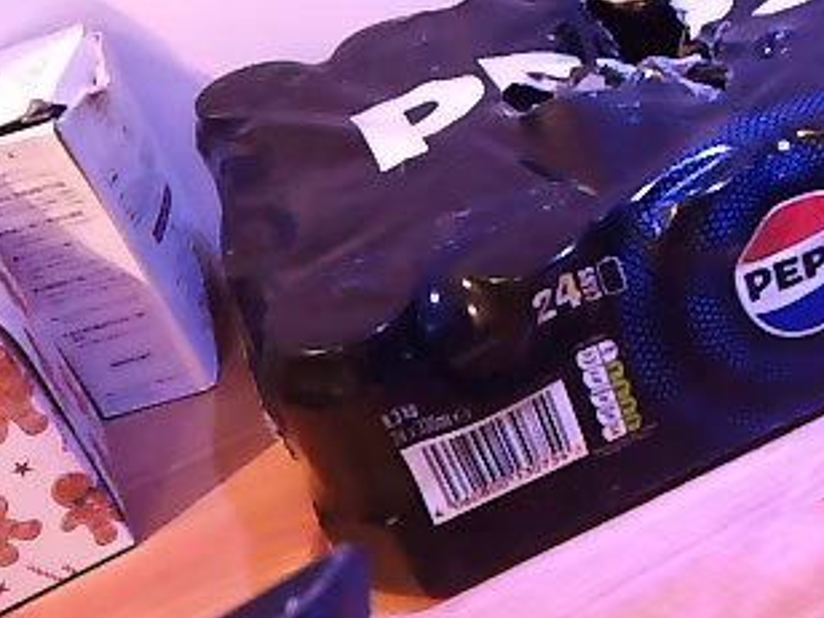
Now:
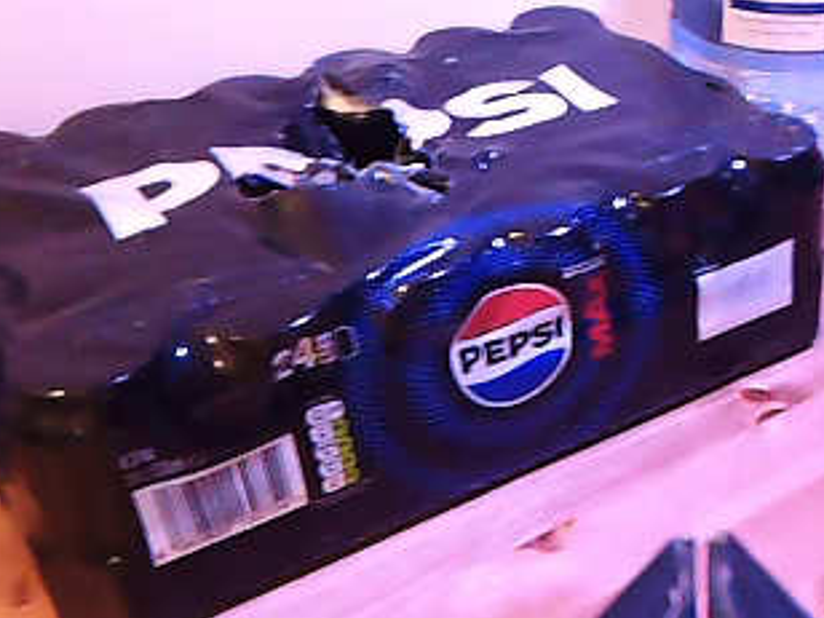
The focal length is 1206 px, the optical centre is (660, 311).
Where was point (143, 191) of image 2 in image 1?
[408, 115]
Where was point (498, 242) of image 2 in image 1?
[784, 143]
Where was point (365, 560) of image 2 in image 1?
[658, 510]
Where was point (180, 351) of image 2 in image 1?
[434, 298]
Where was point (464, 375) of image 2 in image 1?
[752, 303]
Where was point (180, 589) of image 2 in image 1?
[463, 546]
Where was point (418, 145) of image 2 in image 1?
[696, 33]
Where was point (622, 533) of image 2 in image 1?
out of view
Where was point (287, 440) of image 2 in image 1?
[558, 387]
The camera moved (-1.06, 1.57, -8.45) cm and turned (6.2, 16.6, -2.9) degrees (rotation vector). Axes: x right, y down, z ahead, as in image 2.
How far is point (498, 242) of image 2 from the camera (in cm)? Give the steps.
Same point in image 1: (784, 143)
Lens distortion: small
Without the rotation = (784, 143) rotated by (-6.2, -16.6, 2.9) degrees = (437, 272)
Parallax in x = 437 - 498 = -61 px
Pixels from centre = 437 - 660 = -223 px
Depth = (focal length × move right - pixels from centre × move ahead) / parallax = (1206 × (-1.06) - (-223) × (-8.45)) / (-61) = (-1278.36 - 1884.35) / (-61) = -3162.71 / (-61) = 51.8 cm
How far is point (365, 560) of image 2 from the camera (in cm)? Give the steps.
Same point in image 1: (658, 510)
Lens distortion: small
Without the rotation = (658, 510) rotated by (-6.2, -16.6, 2.9) degrees = (279, 651)
Parallax in y = 651 - 560 = 91 px
Pixels from centre = 651 - 311 = 340 px
Depth = (focal length × move down - pixels from centre × move ahead) / parallax = (1206 × 1.57 - 340 × (-8.45)) / 91 = (1893.42 - (-2873)) / 91 = 4766.42 / 91 = 52.4 cm
